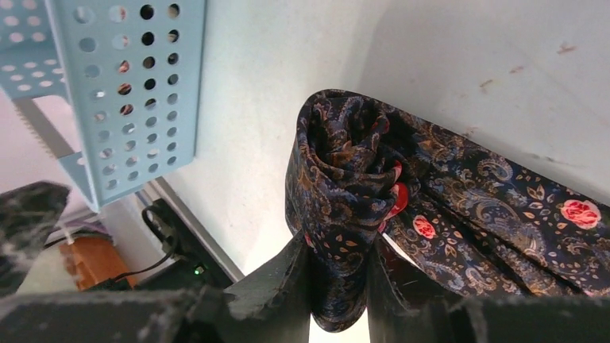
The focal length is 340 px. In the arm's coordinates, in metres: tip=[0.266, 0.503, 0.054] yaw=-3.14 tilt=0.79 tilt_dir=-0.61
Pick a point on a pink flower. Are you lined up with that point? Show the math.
Pink flower: at (581, 212)
Where the gripper would land, going straight down: (390, 196)
Gap right in the image ≈ 0.081 m
Gap up in the image ≈ 0.020 m, after correcting for the viewing angle (in raw pixels, the point is below the landing spot)
Image right, in the arm's axes = (cos(yaw), sin(yaw)) = (cos(-3.14), sin(-3.14)) = (-1.000, -0.002)
Image up, in the arm's axes = (-sin(yaw), cos(yaw)) = (0.002, -1.000)
Move = gap right × image right + gap up × image up = 0.081 × (-1.000, -0.002) + 0.020 × (0.002, -1.000) = (-0.081, -0.020) m
New position = tip + move = (0.266, 0.503) + (-0.081, -0.020) = (0.185, 0.483) m
Length of the move = √((-0.081)² + (-0.020)²) = 0.083 m
Lined up (within 0.02 m)? 0.083 ≥ 0.02, so no
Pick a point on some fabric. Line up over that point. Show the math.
Fabric: at (503, 234)
Where the gripper would land, going straight down: (390, 196)
Gap right in the image ≈ 0.058 m
Gap up in the image ≈ 0.003 m
Image right, in the arm's axes = (cos(yaw), sin(yaw)) = (cos(-3.14), sin(-3.14)) = (-1.000, -0.002)
Image up, in the arm's axes = (-sin(yaw), cos(yaw)) = (0.002, -1.000)
Move = gap right × image right + gap up × image up = 0.058 × (-1.000, -0.002) + 0.003 × (0.002, -1.000) = (-0.058, -0.003) m
New position = tip + move = (0.266, 0.503) + (-0.058, -0.003) = (0.208, 0.500) m
Length of the move = √((-0.058)² + (-0.003)²) = 0.058 m
Lined up already (within 0.02 m)? 0.058 ≥ 0.02, so no
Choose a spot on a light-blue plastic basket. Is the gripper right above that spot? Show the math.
Light-blue plastic basket: at (106, 53)
Where the gripper would land, going straight down: (390, 196)
Gap right in the image ≈ -0.136 m
Gap up in the image ≈ 0.069 m
Image right, in the arm's axes = (cos(yaw), sin(yaw)) = (cos(-3.14), sin(-3.14)) = (-1.000, -0.002)
Image up, in the arm's axes = (-sin(yaw), cos(yaw)) = (0.002, -1.000)
Move = gap right × image right + gap up × image up = -0.136 × (-1.000, -0.002) + 0.069 × (0.002, -1.000) = (0.136, -0.069) m
New position = tip + move = (0.266, 0.503) + (0.136, -0.069) = (0.402, 0.434) m
Length of the move = √(0.136² + (-0.069)²) = 0.153 m
Lined up (within 0.02 m)? 0.153 ≥ 0.02, so no
